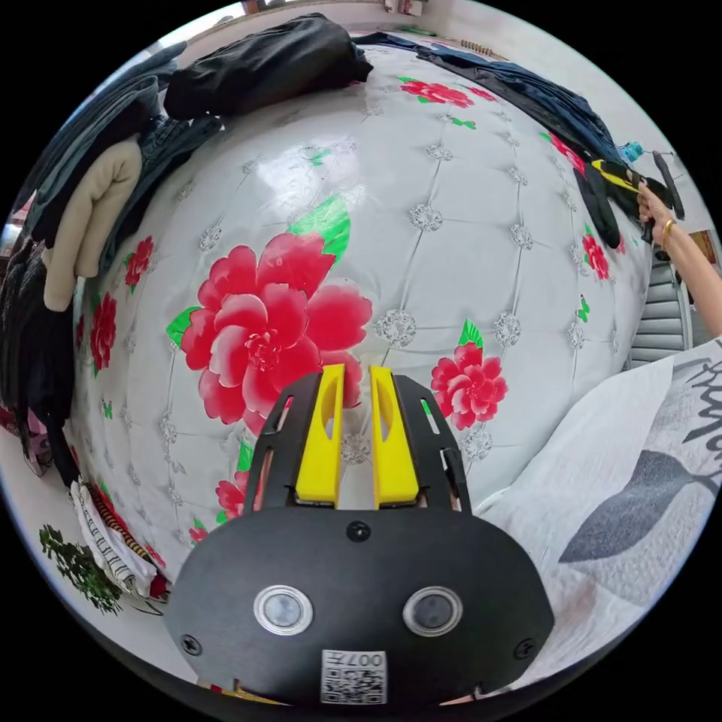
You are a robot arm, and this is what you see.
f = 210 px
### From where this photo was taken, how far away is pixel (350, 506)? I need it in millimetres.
around 185 millimetres

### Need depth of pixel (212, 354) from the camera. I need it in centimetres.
around 17.8 centimetres

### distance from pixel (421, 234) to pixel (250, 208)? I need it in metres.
around 0.182 metres

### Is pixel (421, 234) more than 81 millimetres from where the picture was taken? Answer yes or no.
yes

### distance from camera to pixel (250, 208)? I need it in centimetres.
around 17.1 centimetres

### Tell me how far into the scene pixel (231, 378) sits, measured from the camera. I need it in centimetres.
around 17.8 centimetres

